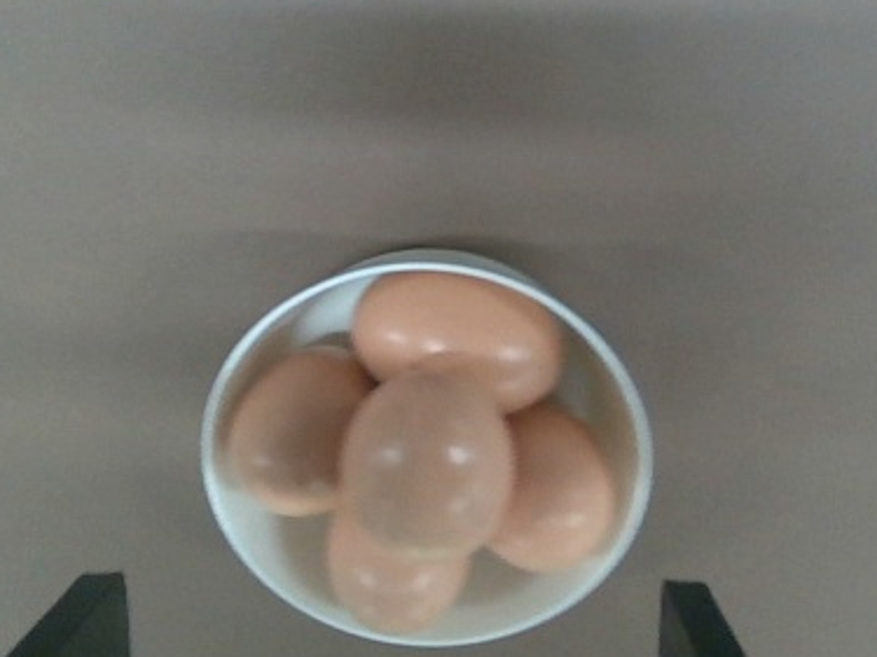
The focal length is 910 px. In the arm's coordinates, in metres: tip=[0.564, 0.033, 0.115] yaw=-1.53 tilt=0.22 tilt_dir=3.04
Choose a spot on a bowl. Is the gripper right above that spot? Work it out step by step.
Bowl: at (426, 447)
Spot straight below the gripper: (419, 457)
Gap right in the picture ≈ 0.002 m
Gap up in the picture ≈ 0.002 m
Picture right, in the arm's axes = (cos(yaw), sin(yaw)) = (cos(-1.53), sin(-1.53)) = (0.041, -0.999)
Picture up, in the arm's axes = (-sin(yaw), cos(yaw)) = (0.999, 0.041)
Move = gap right × picture right + gap up × picture up = 0.002 × (0.041, -0.999) + 0.002 × (0.999, 0.041) = (0.002, -0.002) m
New position = tip + move = (0.564, 0.033) + (0.002, -0.002) = (0.566, 0.031) m
Distance to move = √(0.002² + (-0.002)²) = 0.003 m
Lined up (within 0.02 m)? 0.003 < 0.02, so yes
